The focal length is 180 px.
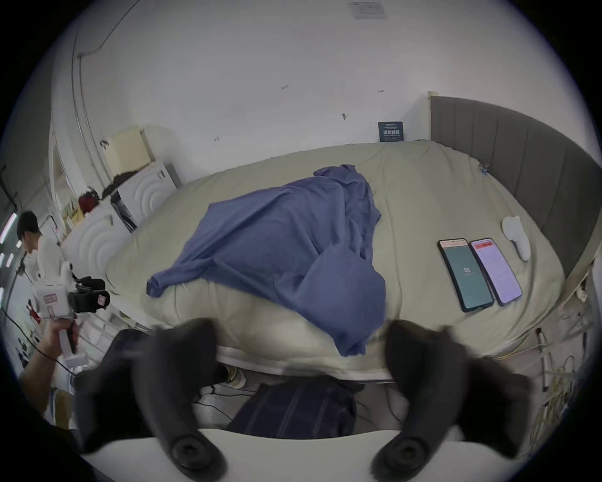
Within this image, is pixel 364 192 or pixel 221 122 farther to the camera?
pixel 221 122

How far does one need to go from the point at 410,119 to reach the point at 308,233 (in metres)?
1.16

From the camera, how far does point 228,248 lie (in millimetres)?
432

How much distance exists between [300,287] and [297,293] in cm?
1.1

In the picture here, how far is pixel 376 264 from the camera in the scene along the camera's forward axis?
1.025ft

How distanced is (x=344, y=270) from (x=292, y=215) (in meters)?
0.24

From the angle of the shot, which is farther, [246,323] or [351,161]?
[351,161]

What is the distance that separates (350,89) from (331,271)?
1.17 metres

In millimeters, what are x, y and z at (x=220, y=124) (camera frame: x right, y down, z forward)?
(-622, -899, 1085)

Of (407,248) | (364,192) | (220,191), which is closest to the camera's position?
(407,248)

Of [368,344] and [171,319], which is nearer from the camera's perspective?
[368,344]

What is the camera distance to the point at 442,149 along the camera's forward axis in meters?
0.61

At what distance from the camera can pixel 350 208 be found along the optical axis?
450 millimetres

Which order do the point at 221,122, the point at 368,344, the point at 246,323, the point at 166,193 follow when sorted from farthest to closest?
the point at 166,193 → the point at 221,122 → the point at 246,323 → the point at 368,344

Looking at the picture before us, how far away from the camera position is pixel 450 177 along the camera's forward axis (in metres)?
0.44

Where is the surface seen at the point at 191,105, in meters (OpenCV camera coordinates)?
(-0.876, -1.085, 0.969)

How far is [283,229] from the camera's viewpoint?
43.9 cm

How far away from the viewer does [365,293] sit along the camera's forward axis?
24.8 centimetres

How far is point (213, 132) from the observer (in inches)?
44.70

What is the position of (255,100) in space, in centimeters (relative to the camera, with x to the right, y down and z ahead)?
(-31.5, -96.6, 94.9)

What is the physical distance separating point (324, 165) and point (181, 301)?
735mm

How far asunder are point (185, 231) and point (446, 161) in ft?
3.55

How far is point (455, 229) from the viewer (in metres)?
0.31
